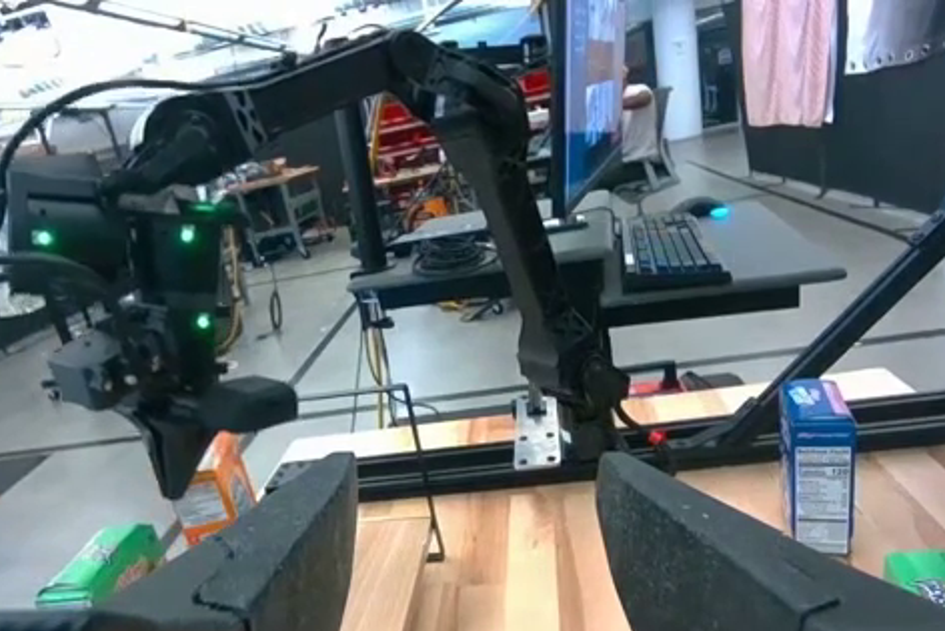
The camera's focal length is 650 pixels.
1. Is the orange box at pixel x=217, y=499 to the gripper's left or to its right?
Left, that's it.
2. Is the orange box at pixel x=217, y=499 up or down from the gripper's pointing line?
The gripper should go down.
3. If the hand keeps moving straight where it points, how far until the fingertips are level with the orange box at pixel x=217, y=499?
Approximately 346 mm.
